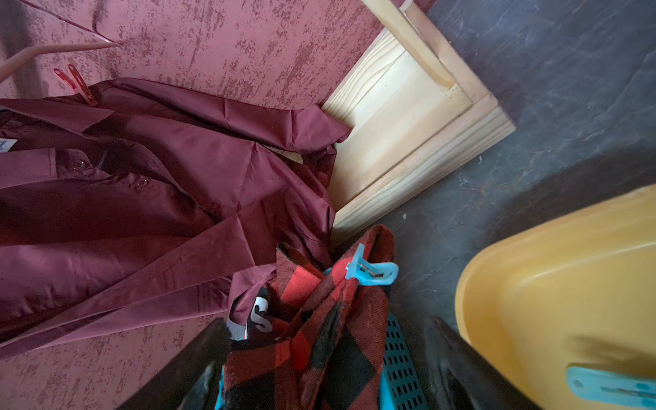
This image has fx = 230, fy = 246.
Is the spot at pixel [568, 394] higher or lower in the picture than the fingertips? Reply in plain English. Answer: In the picture, the spot at pixel [568, 394] appears lower than the fingertips.
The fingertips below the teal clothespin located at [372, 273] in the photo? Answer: Yes.
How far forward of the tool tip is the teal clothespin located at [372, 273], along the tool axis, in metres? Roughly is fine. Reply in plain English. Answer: Along the tool axis, the teal clothespin located at [372, 273] sits beyond the tool tip by 0.07m.
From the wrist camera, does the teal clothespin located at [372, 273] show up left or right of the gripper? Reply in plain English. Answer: For alignment with the teal clothespin located at [372, 273], the direction of travel is right.
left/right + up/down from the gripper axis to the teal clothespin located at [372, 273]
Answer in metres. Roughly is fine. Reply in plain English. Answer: The sideways and vertical offset from the gripper's axis to the teal clothespin located at [372, 273] is 0.03m to the right and 0.03m down.
